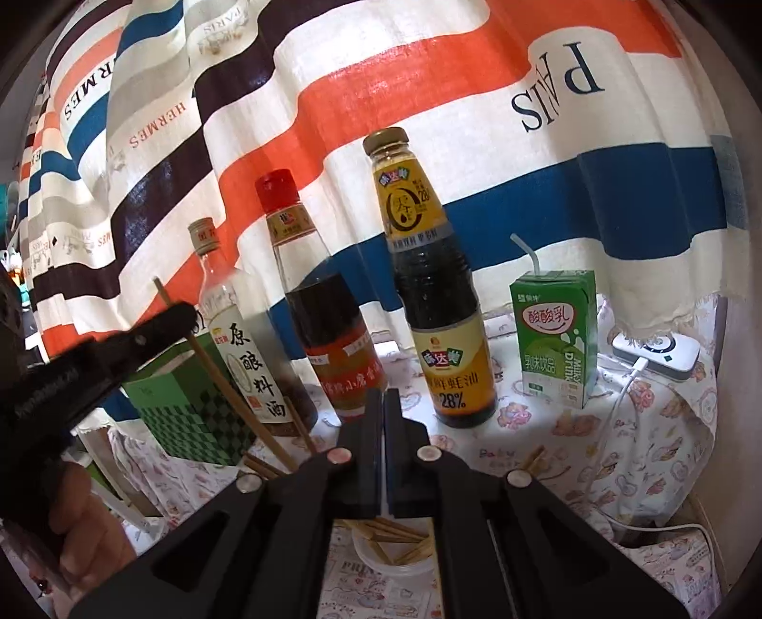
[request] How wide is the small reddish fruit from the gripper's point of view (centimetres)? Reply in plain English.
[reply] I can't find the small reddish fruit in this picture.
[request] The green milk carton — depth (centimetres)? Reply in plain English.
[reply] I'd estimate 19.5 cm.
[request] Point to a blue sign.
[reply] I'd need a view that shows the blue sign, and this one doesn't.
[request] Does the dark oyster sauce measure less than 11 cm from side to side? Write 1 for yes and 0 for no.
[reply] 1
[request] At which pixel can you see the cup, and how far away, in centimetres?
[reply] (395, 564), 17.1 cm
